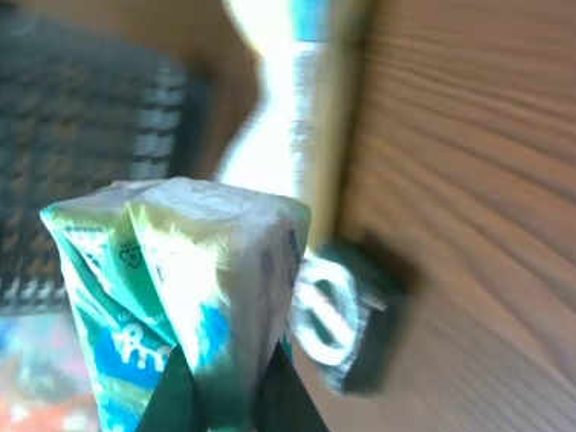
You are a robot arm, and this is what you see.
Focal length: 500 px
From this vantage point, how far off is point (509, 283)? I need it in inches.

about 8.3 inches

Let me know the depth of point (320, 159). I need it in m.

about 0.308 meters

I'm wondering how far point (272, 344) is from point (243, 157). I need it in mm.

about 266 millimeters

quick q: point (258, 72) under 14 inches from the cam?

nope

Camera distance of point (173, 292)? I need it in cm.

about 8.0 centimeters

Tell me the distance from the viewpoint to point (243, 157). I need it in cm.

about 34.2 centimeters

